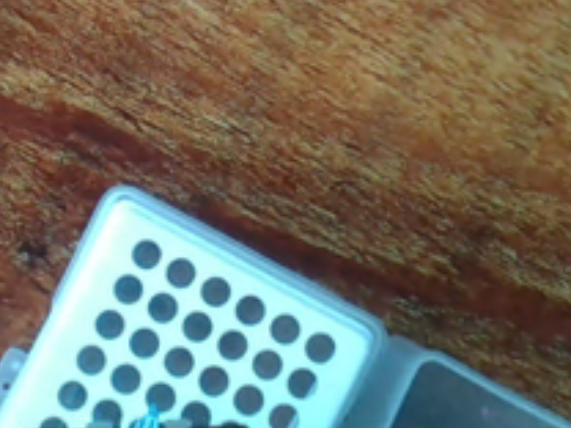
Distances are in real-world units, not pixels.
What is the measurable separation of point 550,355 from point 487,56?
9.5 cm

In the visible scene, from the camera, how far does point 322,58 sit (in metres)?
0.393

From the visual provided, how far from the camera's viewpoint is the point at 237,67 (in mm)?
391

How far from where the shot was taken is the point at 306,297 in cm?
34.0

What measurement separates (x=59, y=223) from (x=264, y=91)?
77 mm

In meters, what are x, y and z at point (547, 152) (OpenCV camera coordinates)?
(0.082, -0.020, 0.400)

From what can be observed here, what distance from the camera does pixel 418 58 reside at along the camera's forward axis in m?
0.396

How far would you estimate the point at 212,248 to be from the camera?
0.337m

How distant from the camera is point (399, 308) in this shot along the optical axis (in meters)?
0.397

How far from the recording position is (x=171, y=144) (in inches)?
15.33

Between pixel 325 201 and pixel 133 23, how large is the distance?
83 mm

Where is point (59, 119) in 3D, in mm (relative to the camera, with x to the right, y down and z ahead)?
(-71, -30, 386)

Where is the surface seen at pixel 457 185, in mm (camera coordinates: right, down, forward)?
(54, -9, 398)

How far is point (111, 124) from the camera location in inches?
15.26

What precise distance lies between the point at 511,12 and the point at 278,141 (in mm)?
84

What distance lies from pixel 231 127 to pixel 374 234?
0.056 metres

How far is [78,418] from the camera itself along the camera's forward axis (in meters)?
0.333
